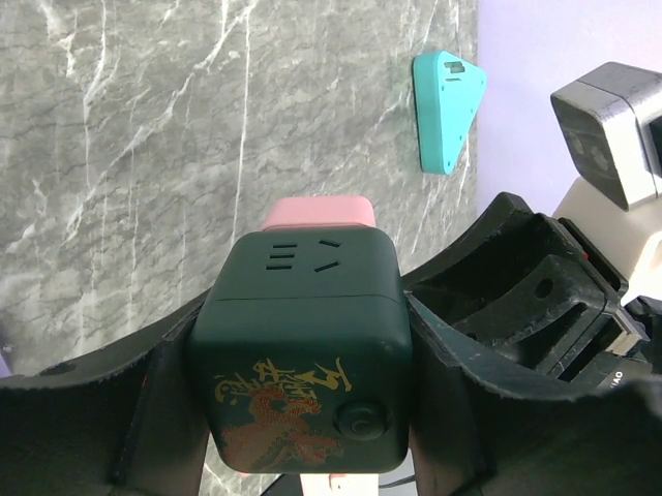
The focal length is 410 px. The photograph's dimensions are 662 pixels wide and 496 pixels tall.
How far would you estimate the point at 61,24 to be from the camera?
21.0 cm

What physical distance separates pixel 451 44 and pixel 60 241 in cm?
47.3

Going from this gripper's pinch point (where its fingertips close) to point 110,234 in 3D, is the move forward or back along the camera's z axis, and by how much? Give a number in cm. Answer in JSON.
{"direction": "forward", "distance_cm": 9.8}

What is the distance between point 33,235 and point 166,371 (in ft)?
0.594

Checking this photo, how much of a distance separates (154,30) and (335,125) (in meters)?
0.173

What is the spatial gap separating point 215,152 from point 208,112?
0.091ft

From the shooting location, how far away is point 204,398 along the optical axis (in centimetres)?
10.4

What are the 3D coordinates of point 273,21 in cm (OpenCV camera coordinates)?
(-4.2, -17.4, 30.3)

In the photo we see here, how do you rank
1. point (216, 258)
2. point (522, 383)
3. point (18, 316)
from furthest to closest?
point (216, 258) → point (18, 316) → point (522, 383)

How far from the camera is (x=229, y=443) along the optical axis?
110 mm

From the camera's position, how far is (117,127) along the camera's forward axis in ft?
0.783

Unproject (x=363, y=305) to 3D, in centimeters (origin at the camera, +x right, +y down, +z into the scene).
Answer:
(0.9, 1.4, 10.4)

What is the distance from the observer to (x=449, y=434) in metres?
0.081

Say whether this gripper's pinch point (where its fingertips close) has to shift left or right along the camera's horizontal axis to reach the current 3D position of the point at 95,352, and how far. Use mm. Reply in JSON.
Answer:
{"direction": "left", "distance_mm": 45}

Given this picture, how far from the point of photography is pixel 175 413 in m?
0.097

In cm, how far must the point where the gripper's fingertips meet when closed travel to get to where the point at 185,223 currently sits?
16.7

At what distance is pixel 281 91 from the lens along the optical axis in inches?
12.65

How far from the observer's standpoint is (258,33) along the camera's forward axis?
29.6cm

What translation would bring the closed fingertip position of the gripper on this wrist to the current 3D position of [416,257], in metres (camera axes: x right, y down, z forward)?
(0.119, -0.008, 0.379)

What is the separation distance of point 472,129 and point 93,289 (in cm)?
52.2

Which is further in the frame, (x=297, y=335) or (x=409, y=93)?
(x=409, y=93)

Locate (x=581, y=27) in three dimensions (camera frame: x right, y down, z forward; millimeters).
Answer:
(304, -269, 482)

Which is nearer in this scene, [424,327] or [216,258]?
[424,327]

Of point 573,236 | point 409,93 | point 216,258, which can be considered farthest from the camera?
point 409,93

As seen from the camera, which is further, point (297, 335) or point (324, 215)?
point (324, 215)

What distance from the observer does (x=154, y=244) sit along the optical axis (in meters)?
0.269

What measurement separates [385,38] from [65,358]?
0.384 m
